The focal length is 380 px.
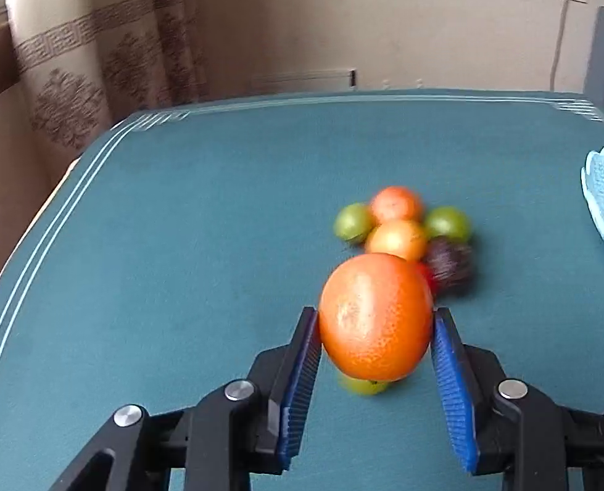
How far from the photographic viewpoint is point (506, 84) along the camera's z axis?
1.371 meters

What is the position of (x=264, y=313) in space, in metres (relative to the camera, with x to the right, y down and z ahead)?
(-0.025, 0.045, 0.251)

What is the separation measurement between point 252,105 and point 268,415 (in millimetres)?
508

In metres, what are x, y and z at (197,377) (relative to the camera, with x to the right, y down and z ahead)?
(-0.067, 0.080, 0.218)

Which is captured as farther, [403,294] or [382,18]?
[382,18]

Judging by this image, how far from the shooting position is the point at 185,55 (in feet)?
3.275

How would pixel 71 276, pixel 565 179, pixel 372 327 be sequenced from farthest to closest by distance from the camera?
pixel 565 179 → pixel 71 276 → pixel 372 327

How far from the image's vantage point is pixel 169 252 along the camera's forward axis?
30.1 centimetres

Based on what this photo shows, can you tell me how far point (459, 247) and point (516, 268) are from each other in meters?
0.066

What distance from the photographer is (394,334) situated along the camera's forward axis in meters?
0.104

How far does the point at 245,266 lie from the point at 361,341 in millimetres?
189

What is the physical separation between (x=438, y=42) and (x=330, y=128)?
1.178 meters

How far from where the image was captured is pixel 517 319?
0.733ft

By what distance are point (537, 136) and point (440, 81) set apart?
1158 millimetres

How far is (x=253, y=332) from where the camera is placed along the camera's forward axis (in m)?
0.241

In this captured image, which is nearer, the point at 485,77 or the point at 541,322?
the point at 541,322

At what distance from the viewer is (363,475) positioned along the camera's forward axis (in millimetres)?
167

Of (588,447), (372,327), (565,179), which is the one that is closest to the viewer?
(588,447)

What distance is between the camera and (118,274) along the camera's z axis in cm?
28.8

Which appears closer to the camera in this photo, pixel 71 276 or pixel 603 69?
pixel 71 276

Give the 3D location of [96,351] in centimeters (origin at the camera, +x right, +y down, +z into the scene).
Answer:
(-14.9, 7.5, 23.5)

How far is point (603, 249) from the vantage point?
254 mm

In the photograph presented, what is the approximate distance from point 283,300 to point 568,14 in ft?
5.777
